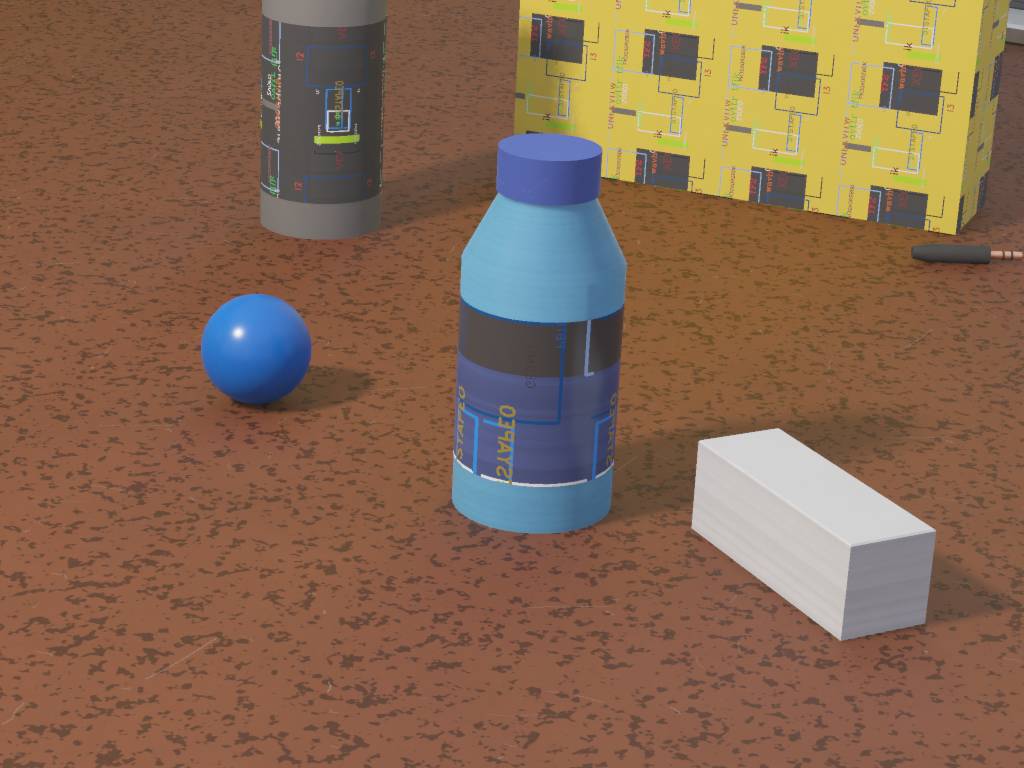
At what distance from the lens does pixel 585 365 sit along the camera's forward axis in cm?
67.2

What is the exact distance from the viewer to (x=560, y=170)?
2.155 feet

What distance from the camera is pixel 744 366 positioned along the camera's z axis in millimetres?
828

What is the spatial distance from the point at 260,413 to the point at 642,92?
32.7cm

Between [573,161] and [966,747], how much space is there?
19.6 centimetres

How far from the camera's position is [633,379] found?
2.659 ft

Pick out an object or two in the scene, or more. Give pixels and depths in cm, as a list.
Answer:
- ball (256, 349): 75.1 cm
- bottle (539, 344): 66.5 cm

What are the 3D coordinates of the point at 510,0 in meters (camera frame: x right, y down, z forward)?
(-0.001, -0.231, 1.405)

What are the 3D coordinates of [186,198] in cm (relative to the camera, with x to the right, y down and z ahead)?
(-13.8, -7.9, 98.9)

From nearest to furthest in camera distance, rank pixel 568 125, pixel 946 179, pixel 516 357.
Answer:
1. pixel 516 357
2. pixel 946 179
3. pixel 568 125

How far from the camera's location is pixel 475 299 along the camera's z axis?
0.67 metres

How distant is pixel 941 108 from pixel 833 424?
0.24 m

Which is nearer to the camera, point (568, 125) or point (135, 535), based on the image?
point (135, 535)

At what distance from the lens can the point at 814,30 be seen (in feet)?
3.23

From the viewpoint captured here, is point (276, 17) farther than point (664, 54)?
No

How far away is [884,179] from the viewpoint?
39.12 inches

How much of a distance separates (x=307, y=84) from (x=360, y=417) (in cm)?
20.4

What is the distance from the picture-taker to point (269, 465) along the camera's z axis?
0.72m
